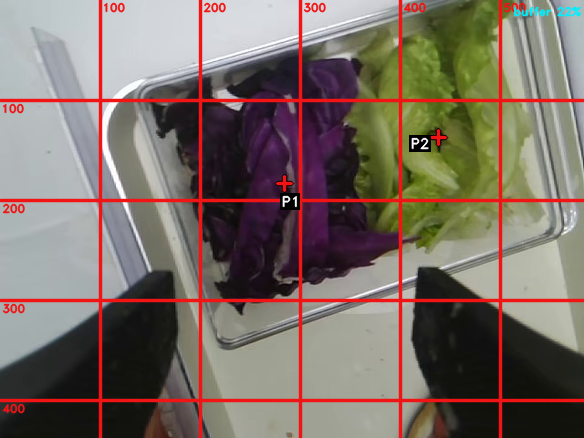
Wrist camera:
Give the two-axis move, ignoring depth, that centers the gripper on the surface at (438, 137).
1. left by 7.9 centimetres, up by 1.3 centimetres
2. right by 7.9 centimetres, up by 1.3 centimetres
2
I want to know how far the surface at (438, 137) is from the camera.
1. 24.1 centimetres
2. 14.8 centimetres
1
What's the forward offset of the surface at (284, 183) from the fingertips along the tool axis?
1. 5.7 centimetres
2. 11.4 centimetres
2
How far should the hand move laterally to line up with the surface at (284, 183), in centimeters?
left by 0.4 centimetres
